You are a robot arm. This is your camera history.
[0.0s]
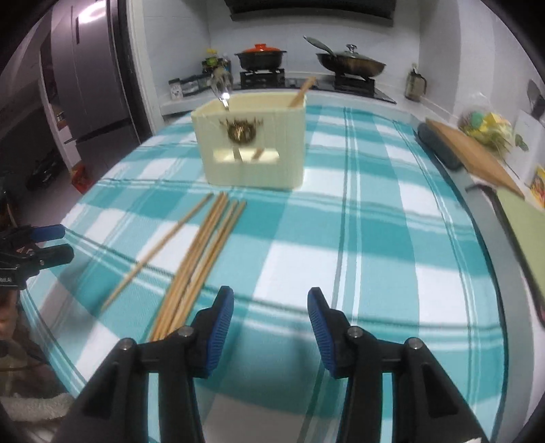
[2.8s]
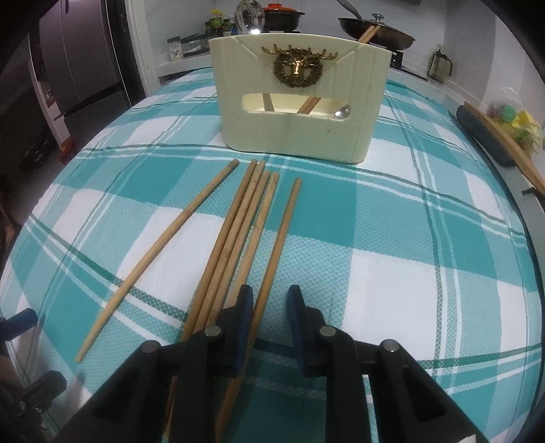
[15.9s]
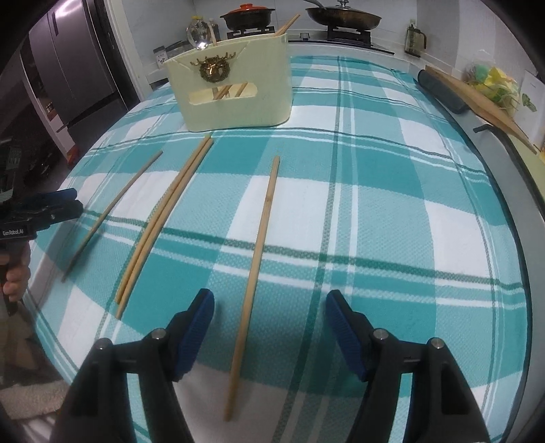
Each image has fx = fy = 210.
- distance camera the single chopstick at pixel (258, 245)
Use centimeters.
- ~16.2 cm
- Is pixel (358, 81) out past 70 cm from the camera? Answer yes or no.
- No
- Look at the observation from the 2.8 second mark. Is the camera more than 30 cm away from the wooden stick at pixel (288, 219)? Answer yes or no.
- No
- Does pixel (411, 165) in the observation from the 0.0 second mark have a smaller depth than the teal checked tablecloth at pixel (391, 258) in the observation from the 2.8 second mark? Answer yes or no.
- No
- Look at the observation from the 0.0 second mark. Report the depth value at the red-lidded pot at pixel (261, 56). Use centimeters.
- ~68.0 cm
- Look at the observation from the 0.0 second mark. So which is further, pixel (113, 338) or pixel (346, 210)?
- Pixel (346, 210)
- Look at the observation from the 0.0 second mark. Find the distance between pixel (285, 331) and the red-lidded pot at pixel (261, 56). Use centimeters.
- ~102.0 cm
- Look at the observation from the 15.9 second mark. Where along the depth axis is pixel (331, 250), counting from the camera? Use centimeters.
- ~15.2 cm
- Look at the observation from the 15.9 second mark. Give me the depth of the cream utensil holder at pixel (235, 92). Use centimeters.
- ~21.7 cm
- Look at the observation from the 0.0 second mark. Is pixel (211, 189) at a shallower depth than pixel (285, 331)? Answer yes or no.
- No
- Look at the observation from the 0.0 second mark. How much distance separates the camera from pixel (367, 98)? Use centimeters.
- ~58.4 cm
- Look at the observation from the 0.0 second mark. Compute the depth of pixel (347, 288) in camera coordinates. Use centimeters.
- ~19.9 cm
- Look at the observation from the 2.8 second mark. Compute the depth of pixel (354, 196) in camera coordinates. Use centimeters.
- ~17.0 cm
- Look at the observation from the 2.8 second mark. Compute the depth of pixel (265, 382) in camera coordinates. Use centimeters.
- ~9.6 cm
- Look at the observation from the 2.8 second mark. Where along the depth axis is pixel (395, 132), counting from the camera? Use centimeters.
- ~24.0 cm
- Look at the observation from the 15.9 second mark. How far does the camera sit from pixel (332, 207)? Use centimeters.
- ~17.2 cm
